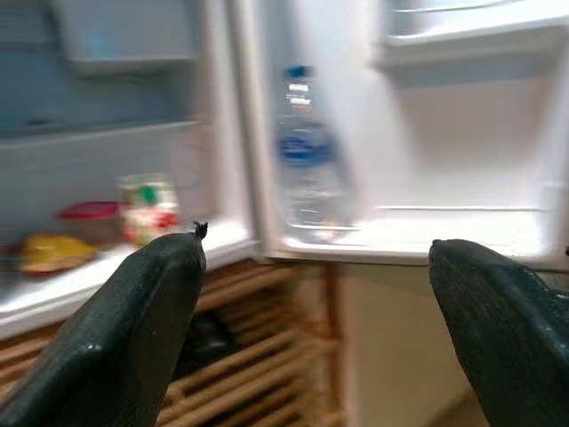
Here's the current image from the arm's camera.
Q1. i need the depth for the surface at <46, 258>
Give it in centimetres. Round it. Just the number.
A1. 50

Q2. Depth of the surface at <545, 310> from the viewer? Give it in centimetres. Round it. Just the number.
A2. 6

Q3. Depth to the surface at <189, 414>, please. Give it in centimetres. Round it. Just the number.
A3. 57

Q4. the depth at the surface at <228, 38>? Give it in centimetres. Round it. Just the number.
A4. 51

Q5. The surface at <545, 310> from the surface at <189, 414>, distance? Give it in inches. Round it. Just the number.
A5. 24

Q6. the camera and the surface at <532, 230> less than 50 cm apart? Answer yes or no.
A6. Yes

